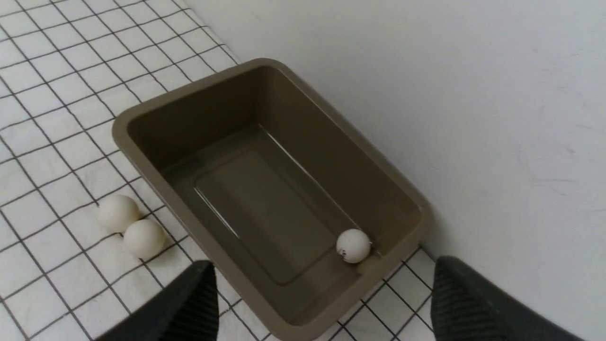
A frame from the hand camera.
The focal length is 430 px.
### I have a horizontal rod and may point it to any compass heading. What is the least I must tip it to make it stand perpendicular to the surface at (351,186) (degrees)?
6

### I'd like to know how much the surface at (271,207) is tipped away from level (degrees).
1

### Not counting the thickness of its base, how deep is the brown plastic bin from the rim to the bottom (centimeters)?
9.5

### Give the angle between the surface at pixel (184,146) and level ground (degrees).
78

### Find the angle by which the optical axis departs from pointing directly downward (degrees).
38

